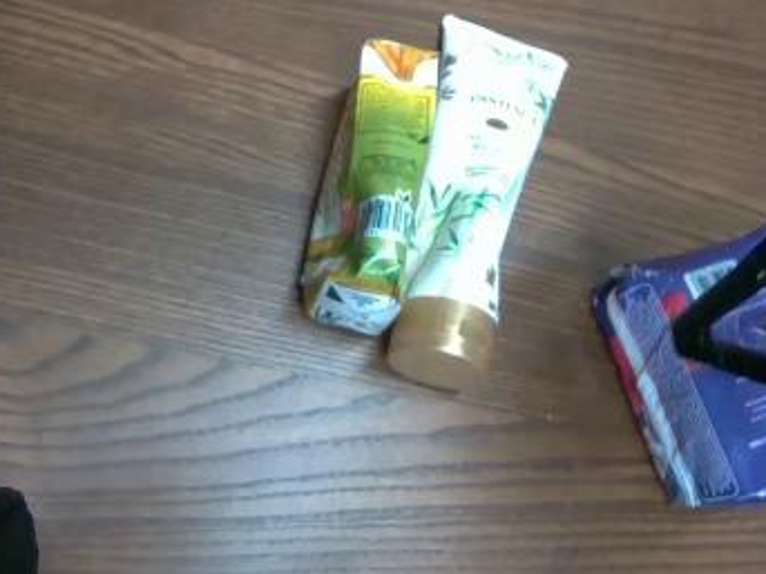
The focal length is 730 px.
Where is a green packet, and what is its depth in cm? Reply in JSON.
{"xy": [362, 226], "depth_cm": 31.1}
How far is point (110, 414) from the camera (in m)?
0.316
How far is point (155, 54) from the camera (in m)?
0.372
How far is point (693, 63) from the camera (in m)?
0.472
